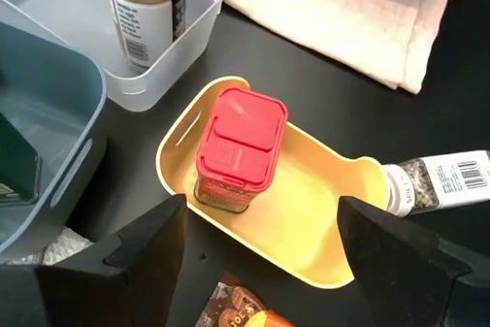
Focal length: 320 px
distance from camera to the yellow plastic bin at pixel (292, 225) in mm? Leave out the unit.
263
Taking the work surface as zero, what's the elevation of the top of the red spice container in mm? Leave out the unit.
85
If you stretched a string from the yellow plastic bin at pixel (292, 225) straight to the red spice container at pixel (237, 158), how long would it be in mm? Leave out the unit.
105
